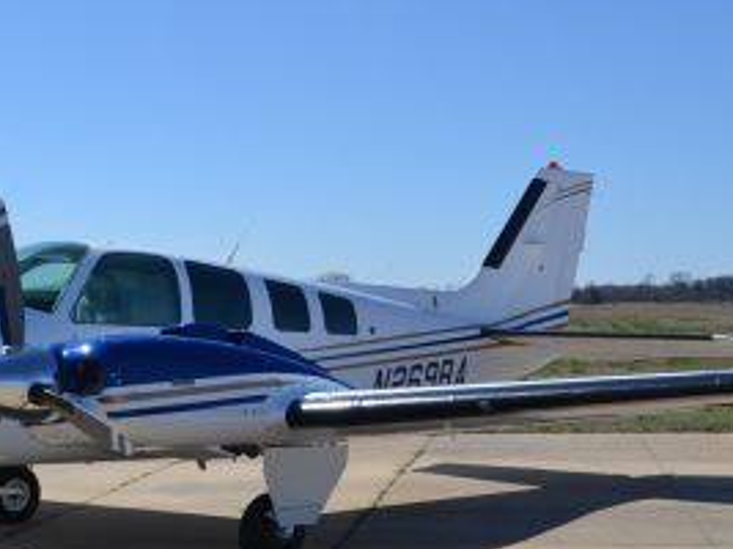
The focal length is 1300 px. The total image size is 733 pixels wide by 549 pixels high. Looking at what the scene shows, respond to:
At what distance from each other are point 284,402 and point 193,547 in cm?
245

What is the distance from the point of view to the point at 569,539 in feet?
37.0

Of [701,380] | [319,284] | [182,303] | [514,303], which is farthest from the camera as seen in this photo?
[514,303]

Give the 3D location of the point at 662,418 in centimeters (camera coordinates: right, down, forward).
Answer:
(483, 235, 2128)

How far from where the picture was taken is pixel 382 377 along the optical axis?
44.0 ft

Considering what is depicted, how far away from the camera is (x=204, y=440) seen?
918cm

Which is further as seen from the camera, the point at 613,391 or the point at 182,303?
the point at 182,303

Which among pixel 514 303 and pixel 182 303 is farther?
pixel 514 303

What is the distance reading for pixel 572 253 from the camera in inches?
639

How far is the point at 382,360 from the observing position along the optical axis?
1341 cm

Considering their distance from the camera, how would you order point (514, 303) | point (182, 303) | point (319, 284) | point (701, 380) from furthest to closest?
1. point (514, 303)
2. point (319, 284)
3. point (182, 303)
4. point (701, 380)

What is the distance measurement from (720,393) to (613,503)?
5.20 metres

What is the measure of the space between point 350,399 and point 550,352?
256 inches

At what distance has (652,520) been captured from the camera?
12.1 metres

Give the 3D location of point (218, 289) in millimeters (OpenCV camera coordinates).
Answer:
(-1311, 136, 11484)

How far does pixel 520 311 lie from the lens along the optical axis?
51.2 feet

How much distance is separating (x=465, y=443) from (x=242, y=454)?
9157 millimetres

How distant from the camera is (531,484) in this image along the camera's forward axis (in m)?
14.7

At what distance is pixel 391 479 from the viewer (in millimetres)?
15547

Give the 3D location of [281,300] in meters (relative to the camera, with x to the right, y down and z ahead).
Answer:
(-0.80, 0.25, 12.21)

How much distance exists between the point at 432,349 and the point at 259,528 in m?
4.54

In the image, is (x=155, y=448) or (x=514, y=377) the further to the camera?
(x=514, y=377)

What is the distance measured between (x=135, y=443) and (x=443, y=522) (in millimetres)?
4330
